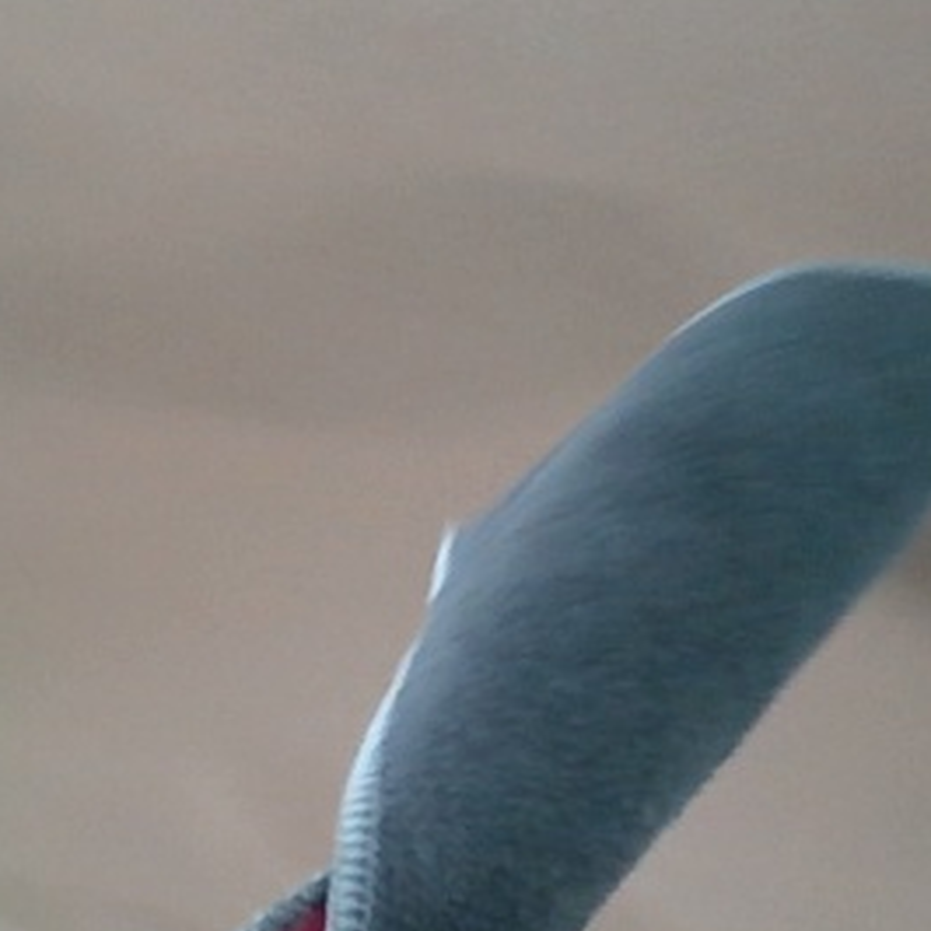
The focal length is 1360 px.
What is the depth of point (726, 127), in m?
0.437
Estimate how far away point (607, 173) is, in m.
0.461
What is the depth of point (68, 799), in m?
0.760
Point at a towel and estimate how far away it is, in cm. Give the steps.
Pixel: (659, 663)
Edges: (434, 564), (702, 785)
Apparent size = √((702 − 434)² + (785 − 564)²) = 347 px
Real size ≈ 5.6 cm
Depth = focal length × real size ÷ apparent size = 1360 × 5.6 ÷ 347 = 21.9 cm
